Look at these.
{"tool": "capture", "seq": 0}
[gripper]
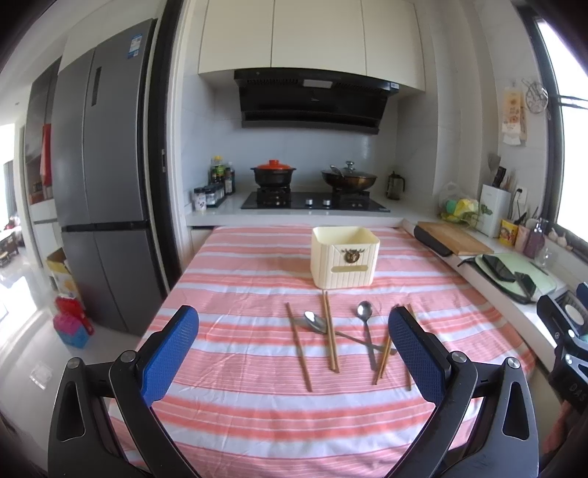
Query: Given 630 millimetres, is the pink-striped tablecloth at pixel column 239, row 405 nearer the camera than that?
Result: yes
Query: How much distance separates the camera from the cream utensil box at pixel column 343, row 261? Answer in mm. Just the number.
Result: 545
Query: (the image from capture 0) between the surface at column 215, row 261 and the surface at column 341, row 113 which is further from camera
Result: surface at column 341, row 113
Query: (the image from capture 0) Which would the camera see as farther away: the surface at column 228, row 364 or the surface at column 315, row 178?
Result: surface at column 315, row 178
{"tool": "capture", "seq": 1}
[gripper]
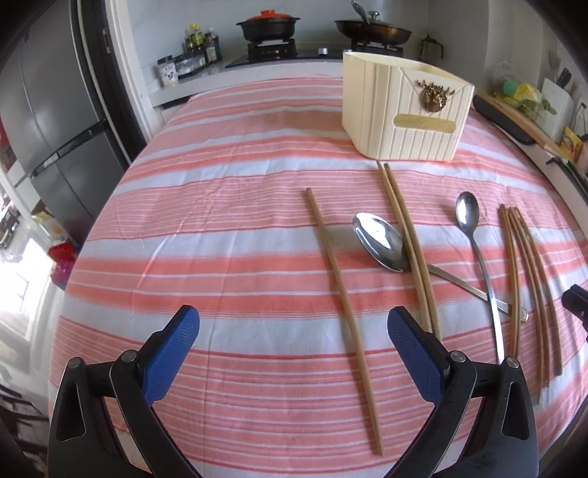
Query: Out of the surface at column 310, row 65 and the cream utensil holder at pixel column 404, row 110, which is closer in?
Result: cream utensil holder at pixel column 404, row 110
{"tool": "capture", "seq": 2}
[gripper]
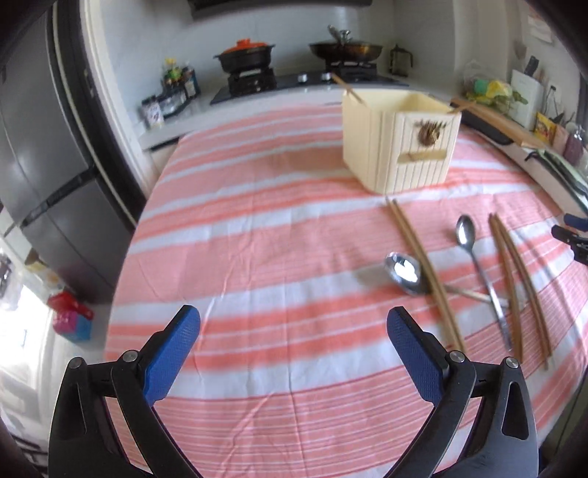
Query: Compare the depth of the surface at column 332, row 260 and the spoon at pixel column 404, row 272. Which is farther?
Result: surface at column 332, row 260
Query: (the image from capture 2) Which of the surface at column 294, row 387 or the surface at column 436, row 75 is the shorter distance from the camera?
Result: surface at column 294, row 387
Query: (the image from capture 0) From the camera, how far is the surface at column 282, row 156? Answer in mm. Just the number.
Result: 1437
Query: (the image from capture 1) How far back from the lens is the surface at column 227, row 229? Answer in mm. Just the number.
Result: 205
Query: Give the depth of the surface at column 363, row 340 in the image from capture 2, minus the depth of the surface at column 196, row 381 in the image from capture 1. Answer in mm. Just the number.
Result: 55
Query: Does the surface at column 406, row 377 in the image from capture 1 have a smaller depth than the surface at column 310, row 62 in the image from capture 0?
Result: yes
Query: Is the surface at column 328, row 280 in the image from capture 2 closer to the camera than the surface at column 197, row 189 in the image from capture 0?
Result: yes
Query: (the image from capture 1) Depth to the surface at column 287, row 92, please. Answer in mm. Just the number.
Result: 448
